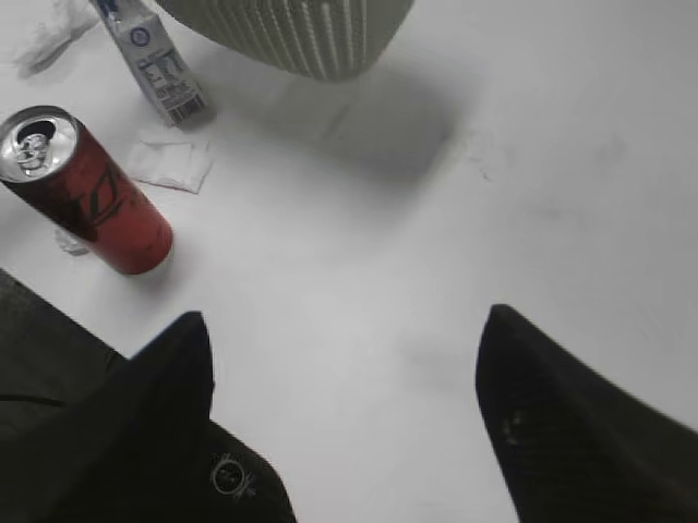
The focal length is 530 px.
Compute the depth of the small white tissue @ [172, 160] in camera coordinates. Use mm. Number only. 460
Report the depth value at the surface at [230, 308]. Use mm. Number only. 404
Give me the depth of the surface at [58, 19]. Use mm. Number only. 549
